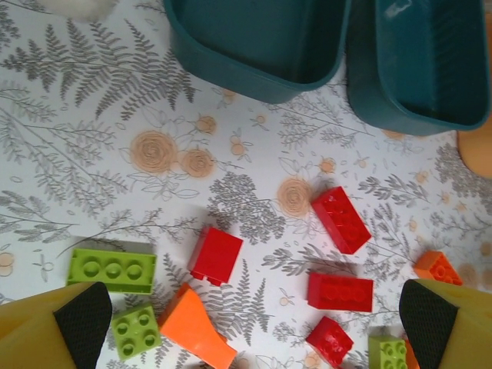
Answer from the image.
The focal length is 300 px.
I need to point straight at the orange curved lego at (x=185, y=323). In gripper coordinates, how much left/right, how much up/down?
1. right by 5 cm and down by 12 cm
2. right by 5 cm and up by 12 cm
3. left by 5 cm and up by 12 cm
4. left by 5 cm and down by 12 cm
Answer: 4.
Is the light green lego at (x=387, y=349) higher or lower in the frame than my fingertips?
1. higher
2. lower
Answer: 2.
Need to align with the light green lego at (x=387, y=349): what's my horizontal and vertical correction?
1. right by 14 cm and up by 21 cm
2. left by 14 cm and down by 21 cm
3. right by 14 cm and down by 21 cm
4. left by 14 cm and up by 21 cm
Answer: 3.
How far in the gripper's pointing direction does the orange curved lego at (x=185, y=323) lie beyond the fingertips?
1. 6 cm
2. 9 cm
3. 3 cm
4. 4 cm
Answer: 2.
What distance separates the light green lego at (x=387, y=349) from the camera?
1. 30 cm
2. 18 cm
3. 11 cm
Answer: 1.
